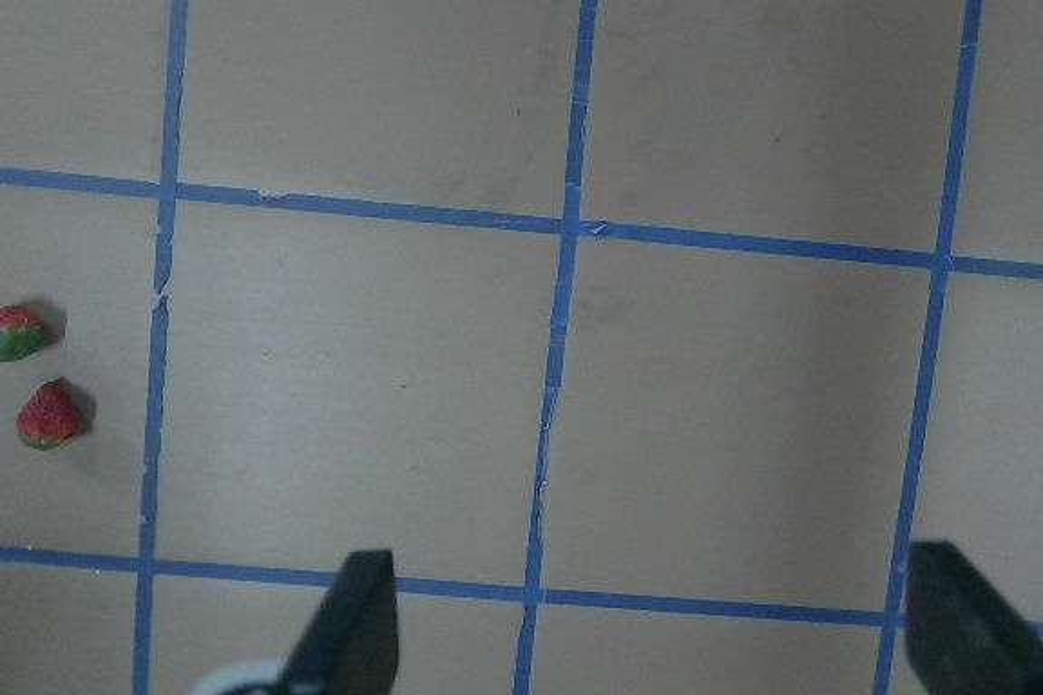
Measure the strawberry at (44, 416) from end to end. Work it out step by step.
Physical span ≈ 3.1 cm
Endpoints: (29, 401), (66, 438)
Span in pixels = sqrt((66 - 29)^2 + (438 - 401)^2) = 52 px
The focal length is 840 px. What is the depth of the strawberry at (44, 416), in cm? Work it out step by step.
Depth = focal length * physical span / span in pixels = 840 * 3.1 / 52 = 50.1 cm
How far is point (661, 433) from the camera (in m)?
0.536
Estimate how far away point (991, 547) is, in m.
0.553
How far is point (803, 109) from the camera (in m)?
0.519
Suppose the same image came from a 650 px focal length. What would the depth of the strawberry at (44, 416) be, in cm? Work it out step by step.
Depth = focal length * physical span / span in pixels = 650 * 3.1 / 52 = 38.8 cm
